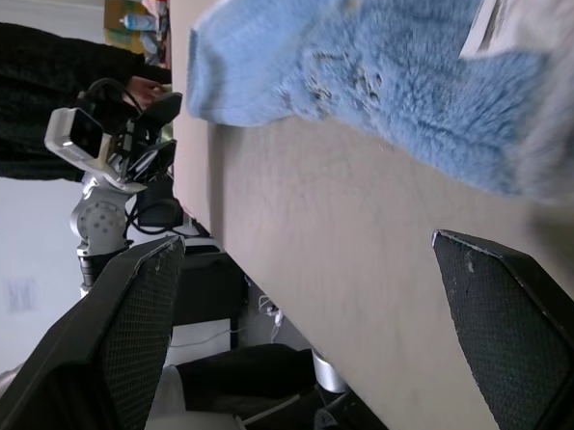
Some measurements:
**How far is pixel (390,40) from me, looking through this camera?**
About 10.4 cm.

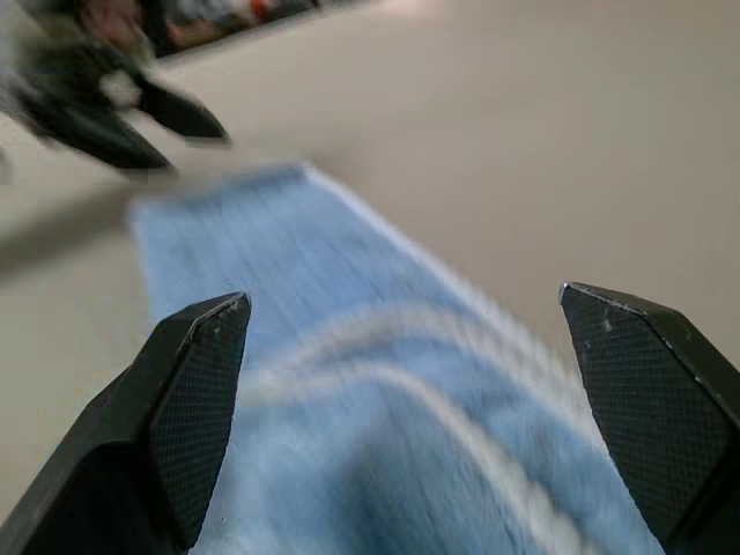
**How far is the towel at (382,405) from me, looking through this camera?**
About 13.3 cm.

